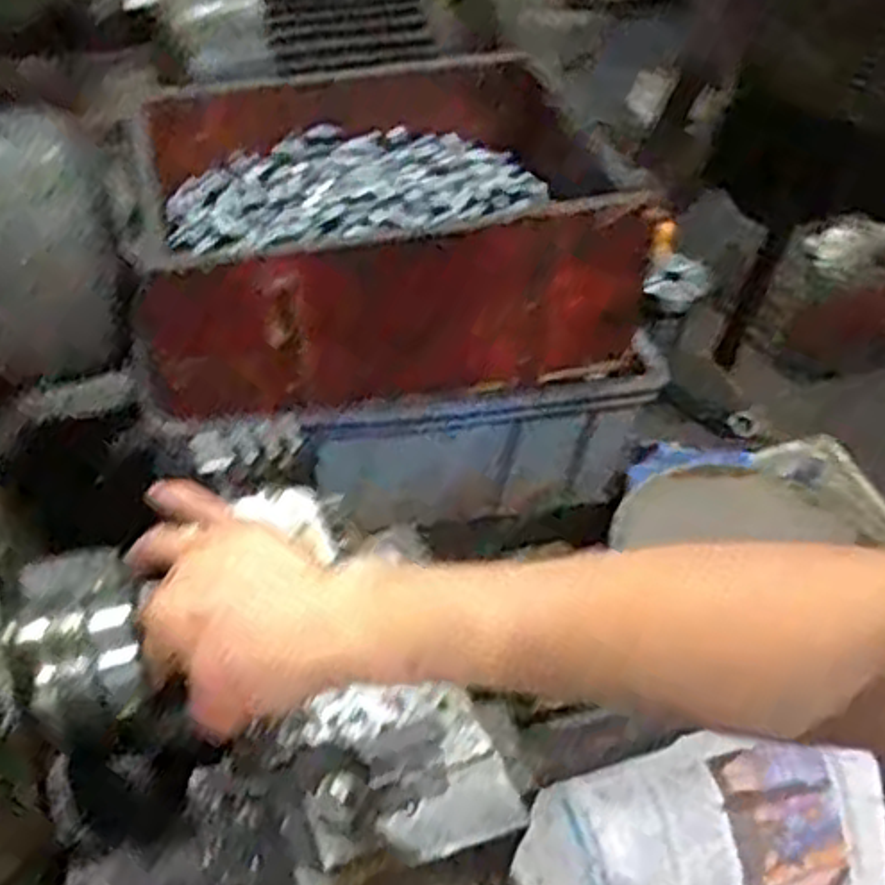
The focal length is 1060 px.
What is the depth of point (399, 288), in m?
0.744
